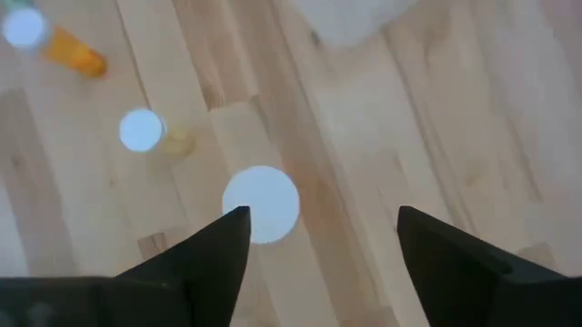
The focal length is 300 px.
the pale yellow bottle at (x=146, y=134) camera range (mm):
175
the pale yellow bottle at (x=146, y=134) grip opening (mm):
21
dist the white cap at (x=261, y=189) to the pale yellow bottle at (x=146, y=134) (mm):
76
